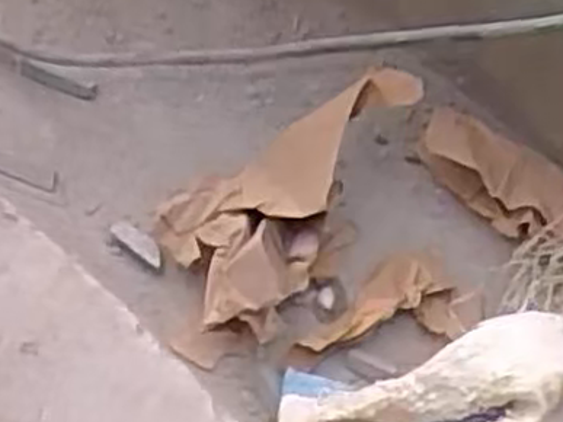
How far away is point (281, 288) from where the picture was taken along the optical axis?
2.288ft

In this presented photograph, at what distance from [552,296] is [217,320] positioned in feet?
0.724

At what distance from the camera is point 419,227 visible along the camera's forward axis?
2.399 ft

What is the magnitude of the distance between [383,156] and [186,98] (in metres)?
0.148

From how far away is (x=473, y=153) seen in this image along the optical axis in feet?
2.300

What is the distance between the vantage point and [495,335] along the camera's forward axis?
0.550 m

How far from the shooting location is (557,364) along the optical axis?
55.6 centimetres

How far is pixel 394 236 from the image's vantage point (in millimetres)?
736

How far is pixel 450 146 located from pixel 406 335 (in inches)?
5.13

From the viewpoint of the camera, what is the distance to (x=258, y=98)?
2.468ft

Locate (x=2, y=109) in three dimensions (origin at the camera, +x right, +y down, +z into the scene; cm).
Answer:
(-20.9, -7.5, 79.0)

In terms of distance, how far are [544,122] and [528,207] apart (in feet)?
0.230

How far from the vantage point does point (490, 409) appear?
1.806ft

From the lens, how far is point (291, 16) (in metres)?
0.800

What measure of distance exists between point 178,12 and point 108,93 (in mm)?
91

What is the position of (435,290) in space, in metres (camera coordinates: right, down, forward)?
(0.102, 0.052, 0.684)

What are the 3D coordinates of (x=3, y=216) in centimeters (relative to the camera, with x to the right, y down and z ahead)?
(-12.4, 0.2, 47.0)
